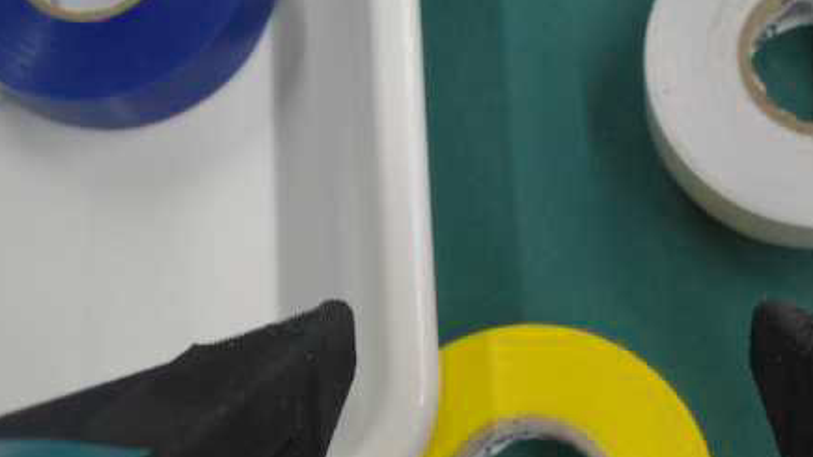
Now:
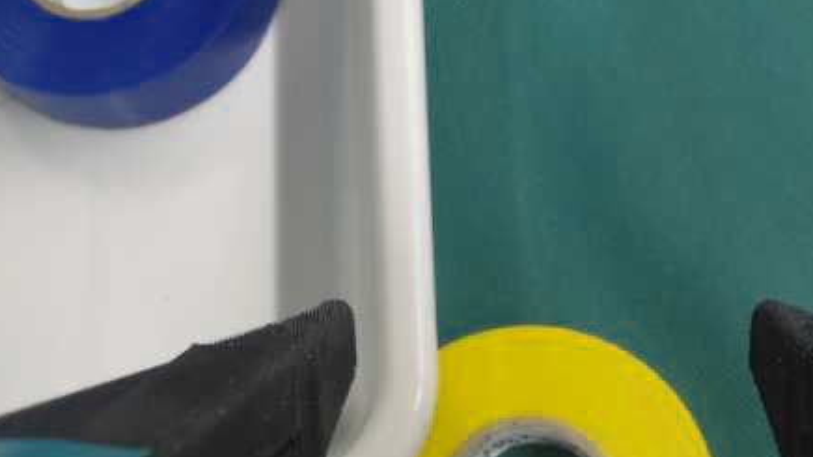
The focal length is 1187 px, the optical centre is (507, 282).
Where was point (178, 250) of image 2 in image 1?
[177, 251]
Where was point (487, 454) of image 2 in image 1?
[489, 450]
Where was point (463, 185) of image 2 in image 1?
[462, 183]
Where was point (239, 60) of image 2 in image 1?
[237, 60]
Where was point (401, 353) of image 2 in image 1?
[402, 354]
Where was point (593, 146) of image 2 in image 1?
[592, 143]
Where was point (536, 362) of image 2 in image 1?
[536, 361]
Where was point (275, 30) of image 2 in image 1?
[272, 30]
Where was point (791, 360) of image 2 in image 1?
on the gripper
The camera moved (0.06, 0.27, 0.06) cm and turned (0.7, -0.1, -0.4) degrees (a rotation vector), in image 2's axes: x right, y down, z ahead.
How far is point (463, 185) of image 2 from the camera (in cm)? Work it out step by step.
Match in image 1: (462, 183)
Lens distortion: small
Without the rotation = (462, 183) rotated by (-0.7, 0.1, 0.4) degrees = (465, 197)
Shift in y = 197 - 185 = 12 px
Pixels from centre = 197 - 282 = -85 px
Depth = (focal length * move down - pixels from centre * move ahead) / shift = (1187 * 0.27 - (-85) * 0.06) / 12 = (320.49 - (-5.1)) / 12 = 325.59 / 12 = 27.1 cm
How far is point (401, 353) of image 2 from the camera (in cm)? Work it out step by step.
Match in image 1: (402, 354)
Lens distortion: small
Without the rotation = (402, 354) rotated by (-0.7, 0.1, 0.4) degrees = (403, 368)
Shift in y = 368 - 353 = 15 px
Pixels from centre = 368 - 282 = 86 px
Depth = (focal length * move down - pixels from centre * move ahead) / shift = (1187 * 0.27 - 86 * 0.06) / 15 = (320.49 - 5.16) / 15 = 315.33 / 15 = 21.0 cm
